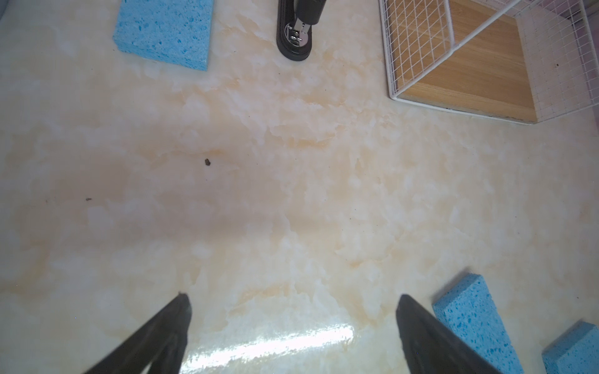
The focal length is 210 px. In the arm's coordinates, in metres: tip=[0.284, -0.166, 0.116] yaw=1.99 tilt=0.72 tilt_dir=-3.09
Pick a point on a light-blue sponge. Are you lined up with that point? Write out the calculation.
Light-blue sponge: at (161, 29)
Spot straight below the gripper: (254, 268)
Error right in the picture ≈ -0.095 m
Error up in the picture ≈ 0.203 m
Picture right, in the arm's axes = (cos(yaw), sin(yaw)) = (cos(1.99), sin(1.99)) = (-0.407, 0.913)
Picture up, in the arm's axes = (-sin(yaw), cos(yaw)) = (-0.913, -0.407)
Move = error right * picture right + error up * picture up = -0.095 * (-0.407, 0.913) + 0.203 * (-0.913, -0.407) = (-0.147, -0.169) m
Goal = tip + move = (0.284, -0.166) + (-0.147, -0.169) = (0.137, -0.335) m
Distance to move = sqrt((-0.147)^2 + (-0.169)^2) = 0.224 m
Lined up (within 0.02 m)? 0.224 >= 0.02, so no
